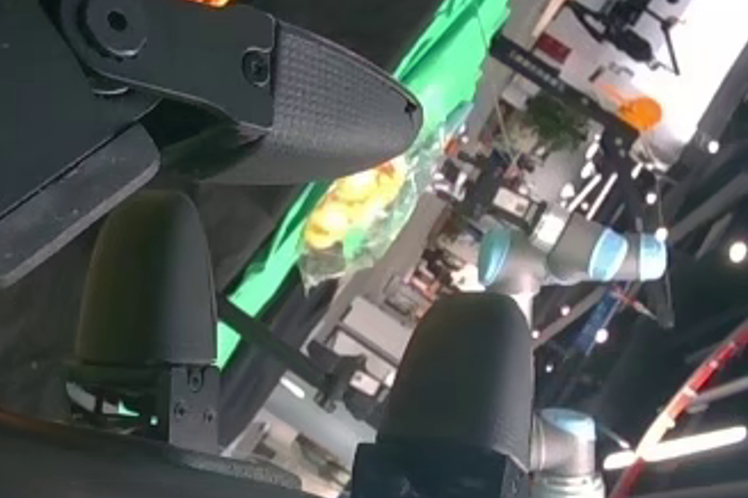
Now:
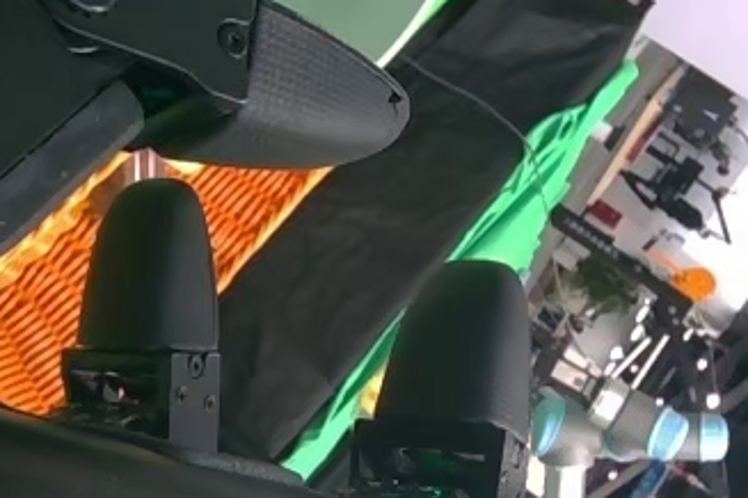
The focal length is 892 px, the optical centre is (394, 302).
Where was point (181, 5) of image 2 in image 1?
on the gripper
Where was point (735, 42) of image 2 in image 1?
out of view
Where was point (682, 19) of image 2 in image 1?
out of view
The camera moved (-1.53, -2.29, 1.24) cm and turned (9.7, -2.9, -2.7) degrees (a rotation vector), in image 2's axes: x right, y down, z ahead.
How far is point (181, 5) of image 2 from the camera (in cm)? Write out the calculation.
Same point in image 1: it moves with the camera, so can't triangulate
Estimated depth ≈ 8.7 cm
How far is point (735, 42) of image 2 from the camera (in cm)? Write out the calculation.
Same point in image 1: out of view, so can't triangulate
Estimated depth ≈ 251.1 cm
